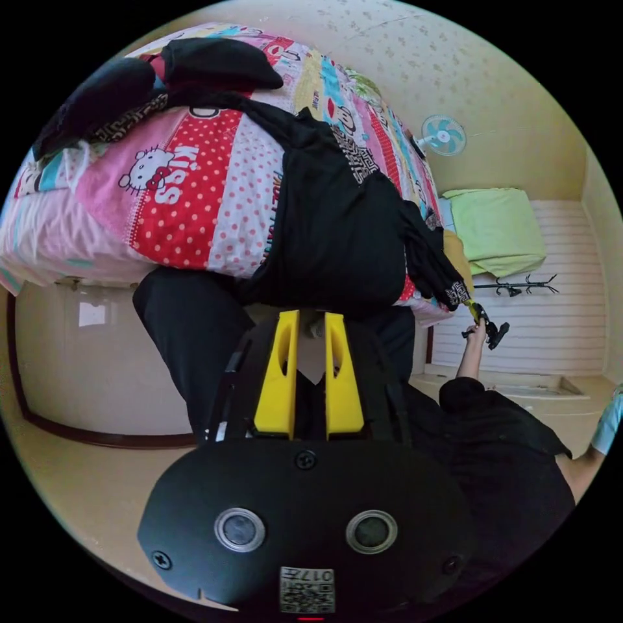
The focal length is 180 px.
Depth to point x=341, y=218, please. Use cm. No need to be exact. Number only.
35

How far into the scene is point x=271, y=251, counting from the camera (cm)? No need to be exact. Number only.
27

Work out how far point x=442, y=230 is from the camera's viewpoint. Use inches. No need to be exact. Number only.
28

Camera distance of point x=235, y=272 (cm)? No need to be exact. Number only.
27

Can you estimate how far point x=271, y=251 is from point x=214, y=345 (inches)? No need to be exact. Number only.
7

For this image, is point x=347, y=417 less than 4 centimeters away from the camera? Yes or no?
no

